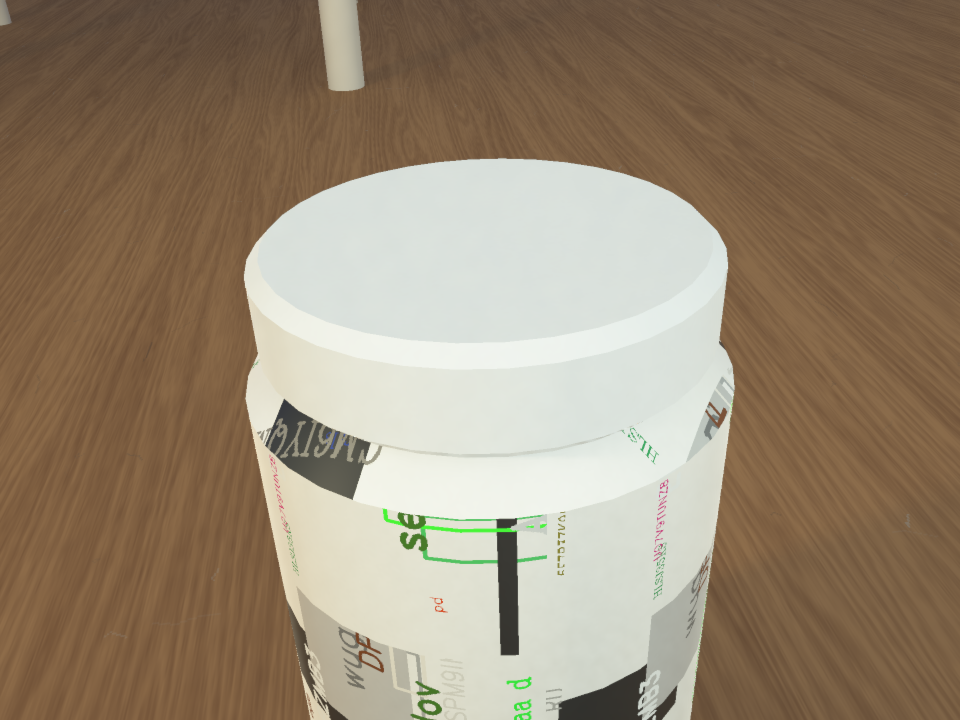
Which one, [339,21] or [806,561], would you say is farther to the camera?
[339,21]

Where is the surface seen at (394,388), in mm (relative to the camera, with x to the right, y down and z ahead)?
(-9, 3, 96)

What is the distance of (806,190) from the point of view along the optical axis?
476mm

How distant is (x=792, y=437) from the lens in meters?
0.290

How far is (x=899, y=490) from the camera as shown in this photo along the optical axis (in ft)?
0.874

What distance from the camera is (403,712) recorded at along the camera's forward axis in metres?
0.121

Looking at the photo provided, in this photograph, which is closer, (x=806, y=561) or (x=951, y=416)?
(x=806, y=561)

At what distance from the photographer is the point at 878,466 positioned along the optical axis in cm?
27.6

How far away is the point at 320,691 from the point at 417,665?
0.089 ft

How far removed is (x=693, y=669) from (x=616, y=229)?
7.1 centimetres

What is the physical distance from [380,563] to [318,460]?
14mm

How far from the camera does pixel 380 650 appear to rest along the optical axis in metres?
0.116

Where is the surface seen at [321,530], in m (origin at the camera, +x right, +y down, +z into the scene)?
(-0.020, 0.021, 0.110)

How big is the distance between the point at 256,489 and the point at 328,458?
18.0cm

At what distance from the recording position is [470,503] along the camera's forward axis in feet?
0.330

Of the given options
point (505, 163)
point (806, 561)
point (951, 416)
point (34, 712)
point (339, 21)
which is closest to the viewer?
point (505, 163)

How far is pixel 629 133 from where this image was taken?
0.572 meters

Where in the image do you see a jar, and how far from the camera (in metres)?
[492, 440], 0.098 metres
